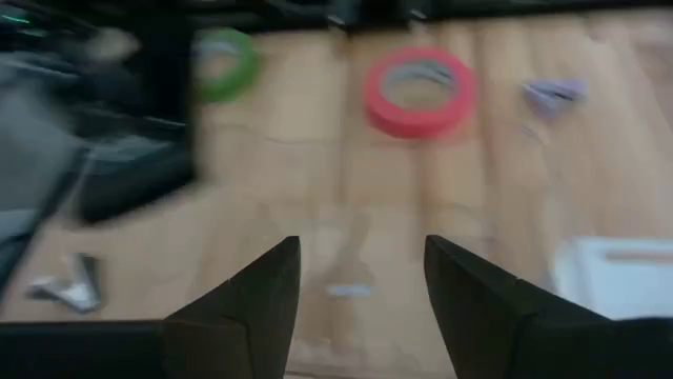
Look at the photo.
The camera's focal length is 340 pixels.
camera-to-point at [412, 192] distance	336mm
camera-to-point at [127, 165] distance	405mm
the point at [381, 32] camera range	471mm
3D dist the point at [625, 164] to the point at [231, 79]	438mm
depth at the point at [231, 79]	431mm
